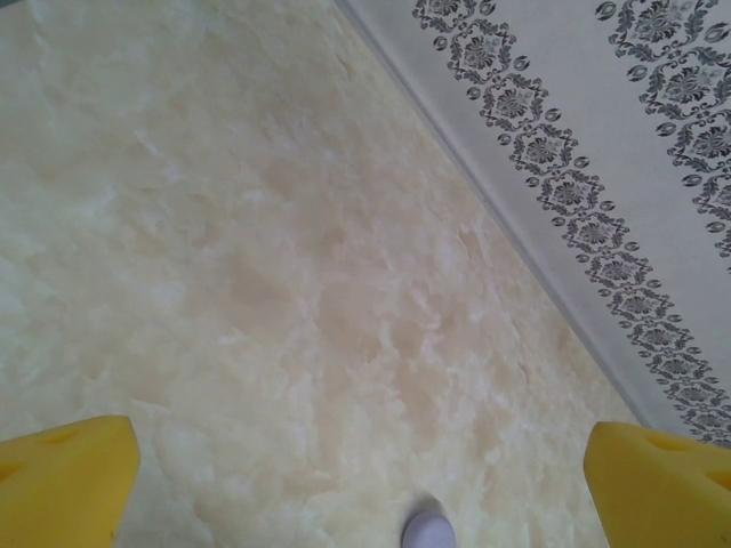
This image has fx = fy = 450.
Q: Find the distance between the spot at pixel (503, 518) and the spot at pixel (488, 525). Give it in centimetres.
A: 2.3 cm
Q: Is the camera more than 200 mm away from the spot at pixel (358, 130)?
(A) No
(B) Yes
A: B
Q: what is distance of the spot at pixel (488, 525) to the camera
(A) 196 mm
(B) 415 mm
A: B
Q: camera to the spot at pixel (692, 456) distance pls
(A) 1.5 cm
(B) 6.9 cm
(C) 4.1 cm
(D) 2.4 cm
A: B
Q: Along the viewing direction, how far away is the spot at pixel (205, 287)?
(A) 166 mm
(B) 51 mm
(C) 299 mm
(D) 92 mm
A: C
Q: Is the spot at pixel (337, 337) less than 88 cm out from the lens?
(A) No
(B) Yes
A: B
